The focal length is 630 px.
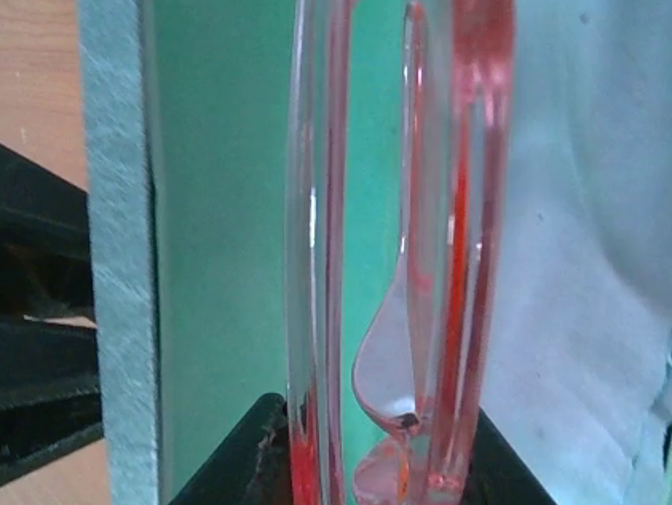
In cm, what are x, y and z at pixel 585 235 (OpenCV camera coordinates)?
(5.0, -0.3, 12.4)

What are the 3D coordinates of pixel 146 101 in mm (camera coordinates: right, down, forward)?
(-26, -21, 86)

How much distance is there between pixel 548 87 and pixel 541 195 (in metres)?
0.022

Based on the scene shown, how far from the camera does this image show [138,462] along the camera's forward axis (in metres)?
0.106

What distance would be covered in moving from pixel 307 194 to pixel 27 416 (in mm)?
107

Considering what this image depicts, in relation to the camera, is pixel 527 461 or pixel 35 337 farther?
pixel 527 461

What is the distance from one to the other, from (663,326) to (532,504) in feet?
0.219

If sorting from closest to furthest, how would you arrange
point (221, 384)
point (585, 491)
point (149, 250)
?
1. point (149, 250)
2. point (221, 384)
3. point (585, 491)

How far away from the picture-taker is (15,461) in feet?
0.500

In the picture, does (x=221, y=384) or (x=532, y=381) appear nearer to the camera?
(x=221, y=384)

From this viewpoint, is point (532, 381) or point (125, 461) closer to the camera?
point (125, 461)

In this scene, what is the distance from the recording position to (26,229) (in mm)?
140

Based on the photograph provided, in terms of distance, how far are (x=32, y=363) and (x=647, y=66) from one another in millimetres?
128

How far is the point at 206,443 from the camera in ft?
0.366

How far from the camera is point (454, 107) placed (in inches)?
3.32

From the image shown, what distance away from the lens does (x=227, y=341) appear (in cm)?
11.2

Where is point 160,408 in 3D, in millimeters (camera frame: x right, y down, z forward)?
(-28, 24, 101)

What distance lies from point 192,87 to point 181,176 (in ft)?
0.045

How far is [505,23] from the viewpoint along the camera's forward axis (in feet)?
0.264

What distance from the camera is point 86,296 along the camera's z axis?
179mm

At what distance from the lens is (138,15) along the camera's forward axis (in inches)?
3.29

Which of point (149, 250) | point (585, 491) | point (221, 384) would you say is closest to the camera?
point (149, 250)

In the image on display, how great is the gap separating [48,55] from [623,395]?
312mm
